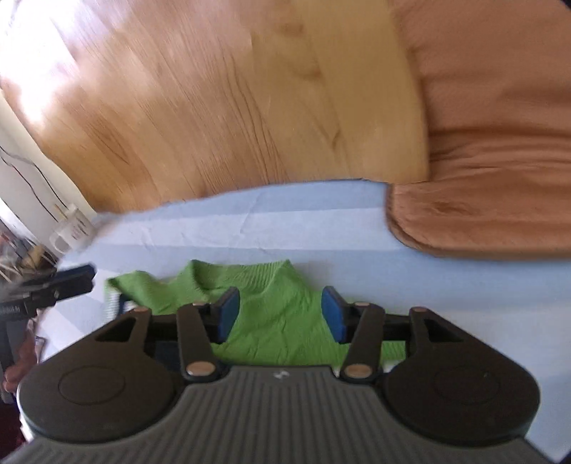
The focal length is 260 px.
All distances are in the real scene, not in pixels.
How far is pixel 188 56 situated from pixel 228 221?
21.9cm

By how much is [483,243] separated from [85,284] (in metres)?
0.346

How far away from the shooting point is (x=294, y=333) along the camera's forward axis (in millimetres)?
173

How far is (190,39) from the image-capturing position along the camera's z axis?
226 millimetres

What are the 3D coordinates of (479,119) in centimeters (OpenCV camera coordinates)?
(20.7, -11.4, 19.4)

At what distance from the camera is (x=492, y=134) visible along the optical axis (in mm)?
199

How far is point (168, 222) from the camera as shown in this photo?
0.407 meters

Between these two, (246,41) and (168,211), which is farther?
(168,211)

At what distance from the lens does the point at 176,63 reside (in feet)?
0.835

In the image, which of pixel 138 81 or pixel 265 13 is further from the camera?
pixel 138 81

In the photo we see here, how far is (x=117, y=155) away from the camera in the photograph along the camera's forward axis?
415mm

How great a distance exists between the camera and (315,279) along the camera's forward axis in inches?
9.17

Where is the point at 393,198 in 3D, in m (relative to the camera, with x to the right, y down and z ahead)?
(0.119, -0.033, 0.255)

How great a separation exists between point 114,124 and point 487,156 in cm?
53.2

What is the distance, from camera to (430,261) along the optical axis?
0.633 feet

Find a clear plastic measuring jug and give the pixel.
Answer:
[71, 232]

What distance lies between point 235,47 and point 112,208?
1.685 ft

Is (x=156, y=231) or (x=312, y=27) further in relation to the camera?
(x=156, y=231)
